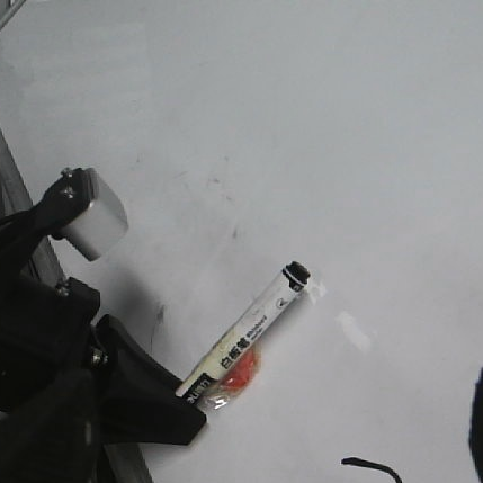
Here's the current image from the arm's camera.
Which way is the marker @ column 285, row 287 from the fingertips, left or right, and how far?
Left: 3 mm
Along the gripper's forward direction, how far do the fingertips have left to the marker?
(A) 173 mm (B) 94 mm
(A)
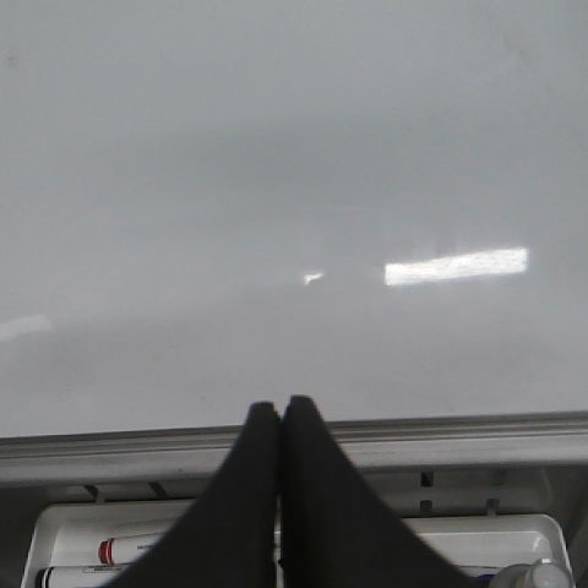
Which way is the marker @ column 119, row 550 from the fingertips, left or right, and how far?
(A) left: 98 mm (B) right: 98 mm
(A)
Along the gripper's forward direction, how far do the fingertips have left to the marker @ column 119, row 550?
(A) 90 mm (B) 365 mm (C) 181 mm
(C)
